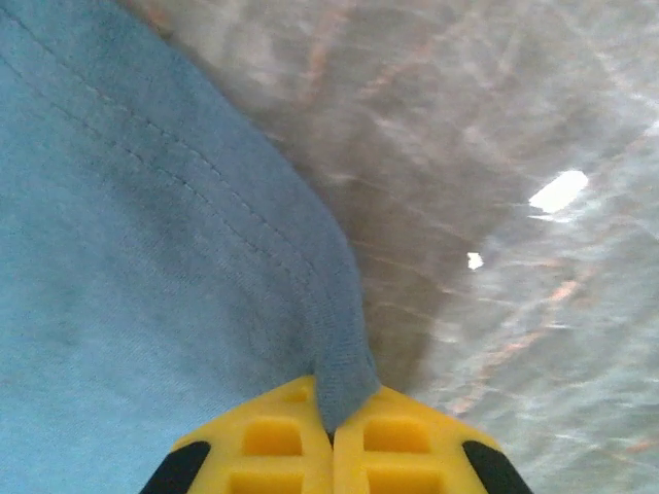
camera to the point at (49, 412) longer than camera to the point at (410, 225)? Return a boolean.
True
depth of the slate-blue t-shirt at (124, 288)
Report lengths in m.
0.084 m
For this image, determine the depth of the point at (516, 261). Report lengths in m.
0.080 m
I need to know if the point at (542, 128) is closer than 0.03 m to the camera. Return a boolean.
False
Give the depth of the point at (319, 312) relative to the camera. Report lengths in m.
0.081 m
